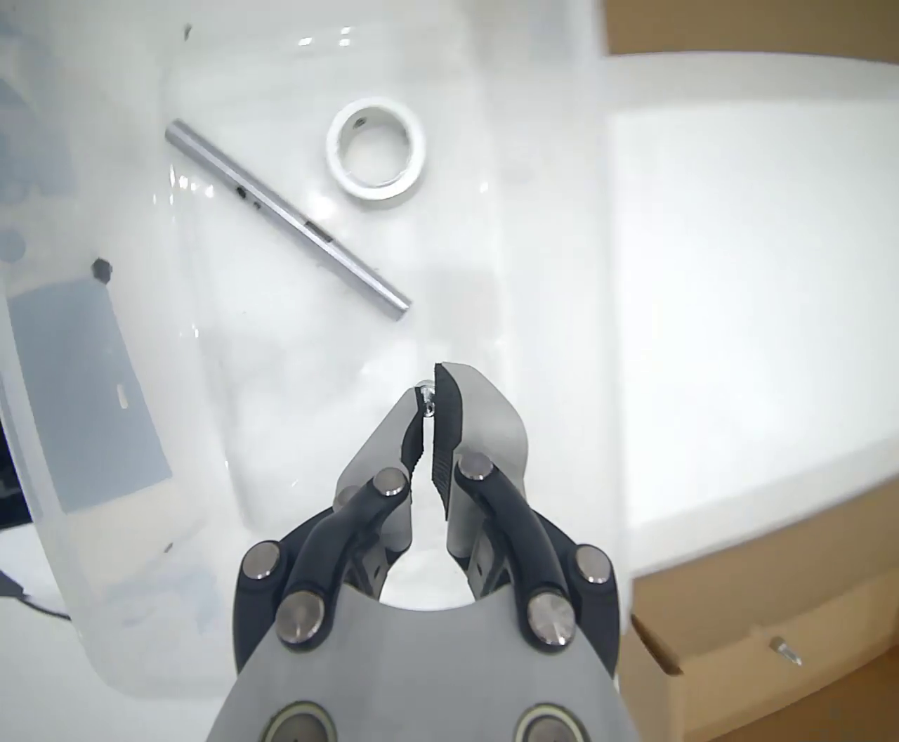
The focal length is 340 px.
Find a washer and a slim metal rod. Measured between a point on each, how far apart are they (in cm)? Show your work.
Washer: pixel (369, 112), depth ≈ 17.6 cm
Slim metal rod: pixel (270, 204), depth ≈ 18.4 cm
Gap in the image plane ≈ 7.4 cm
Depth gap = 18.4 - 17.6 = 0.8 cm
Total distance = sqrt(gap in the image plane^2 + depth gap^2) = sqrt(7.4^2 + 0.8^2) = 7.4 cm
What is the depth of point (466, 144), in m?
0.19
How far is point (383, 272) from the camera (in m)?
0.20
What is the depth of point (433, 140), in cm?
19.1
